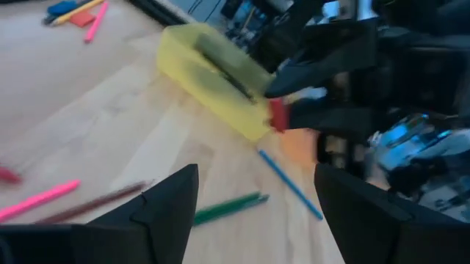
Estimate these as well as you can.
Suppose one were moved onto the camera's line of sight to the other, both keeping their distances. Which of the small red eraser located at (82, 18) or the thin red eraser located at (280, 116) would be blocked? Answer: the small red eraser
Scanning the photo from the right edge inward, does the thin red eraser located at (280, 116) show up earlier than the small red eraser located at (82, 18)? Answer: yes
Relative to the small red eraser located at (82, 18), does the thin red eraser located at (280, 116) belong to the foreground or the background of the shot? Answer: the foreground
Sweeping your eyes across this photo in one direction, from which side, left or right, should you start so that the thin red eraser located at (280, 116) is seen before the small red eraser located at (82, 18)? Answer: right
